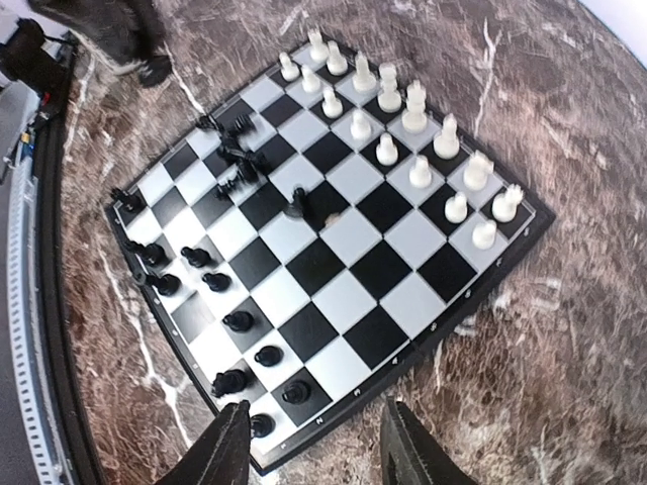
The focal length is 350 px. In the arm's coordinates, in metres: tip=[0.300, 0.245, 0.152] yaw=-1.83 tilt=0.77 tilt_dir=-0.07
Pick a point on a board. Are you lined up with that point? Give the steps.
Board: pixel (358, 287)
Where the gripper would land if lowered straight down: (351, 381)
Error right in the picture ≈ 0.006 m
Error up in the picture ≈ 0.062 m
Picture right, in the arm's axes = (cos(yaw), sin(yaw)) = (cos(-1.83), sin(-1.83)) = (-0.256, -0.967)
Picture up, in the arm's axes = (-sin(yaw), cos(yaw)) = (0.967, -0.256)
Move = error right × picture right + error up × picture up = 0.006 × (-0.256, -0.967) + 0.062 × (0.967, -0.256) = (0.058, -0.022) m
Goal = tip + move = (0.300, 0.245) + (0.058, -0.022) = (0.358, 0.223) m
Length of the move = √(0.058² + (-0.022)²) = 0.062 m
Lined up (within 0.02 m)? 0.062 ≥ 0.02, so no
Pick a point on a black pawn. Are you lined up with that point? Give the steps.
Black pawn: pixel (239, 320)
Where the gripper would land if lowered straight down: (351, 381)
Error right in the picture ≈ -0.074 m
Error up in the picture ≈ 0.040 m
Picture right, in the arm's axes = (cos(yaw), sin(yaw)) = (cos(-1.83), sin(-1.83)) = (-0.256, -0.967)
Picture up, in the arm's axes = (-sin(yaw), cos(yaw)) = (0.967, -0.256)
Move = error right × picture right + error up × picture up = -0.074 × (-0.256, -0.967) + 0.040 × (0.967, -0.256) = (0.058, 0.061) m
Goal = tip + move = (0.300, 0.245) + (0.058, 0.061) = (0.358, 0.306) m
Length of the move = √(0.058² + 0.061²) = 0.084 m
Lined up (within 0.02 m)? 0.084 ≥ 0.02, so no
